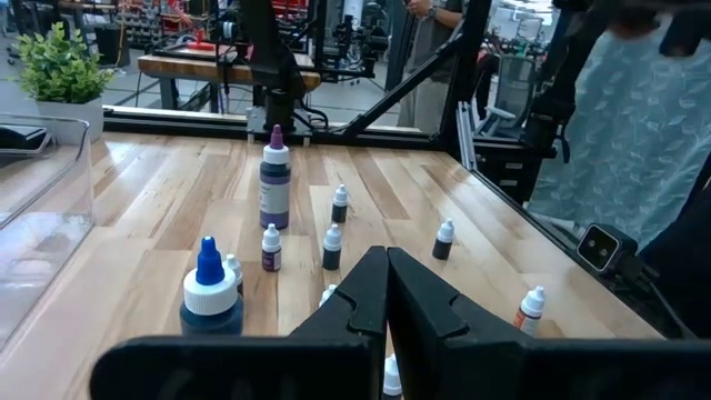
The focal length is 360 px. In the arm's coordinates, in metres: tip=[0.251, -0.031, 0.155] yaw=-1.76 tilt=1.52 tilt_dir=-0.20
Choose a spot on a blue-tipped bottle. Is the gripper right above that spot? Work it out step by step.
Blue-tipped bottle: at (213, 305)
Going straight down, the gripper lands: below the picture
Error right in the picture: about -0.081 m
Error up in the picture: about 0.062 m
Picture right, in the arm's axes = (cos(yaw), sin(yaw)) = (cos(-1.76), sin(-1.76)) = (-0.188, -0.982)
Picture up, in the arm's axes = (-sin(yaw), cos(yaw)) = (0.982, -0.188)
Move = error right * picture right + error up * picture up = -0.081 * (-0.188, -0.982) + 0.062 * (0.982, -0.188) = (0.076, 0.068) m
Goal = tip + move = (0.251, -0.031) + (0.076, 0.068) = (0.327, 0.037) m
Distance to move = sqrt(0.076^2 + 0.068^2) = 0.102 m
Lined up (within 0.02 m)? 0.102 >= 0.02, so no
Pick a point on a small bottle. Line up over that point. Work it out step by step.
Small bottle: at (272, 240)
Going straight down, the gripper lands: below the picture
Error right in the picture: about -0.083 m
Error up in the picture: about 0.213 m
Picture right, in the arm's axes = (cos(yaw), sin(yaw)) = (cos(-1.76), sin(-1.76)) = (-0.188, -0.982)
Picture up, in the arm's axes = (-sin(yaw), cos(yaw)) = (0.982, -0.188)
Move = error right * picture right + error up * picture up = -0.083 * (-0.188, -0.982) + 0.213 * (0.982, -0.188) = (0.225, 0.041) m
Goal = tip + move = (0.251, -0.031) + (0.225, 0.041) = (0.476, 0.010) m
Distance to move = sqrt(0.225^2 + 0.041^2) = 0.229 m
Lined up to begin with (within 0.02 m)? 0.229 >= 0.02, so no
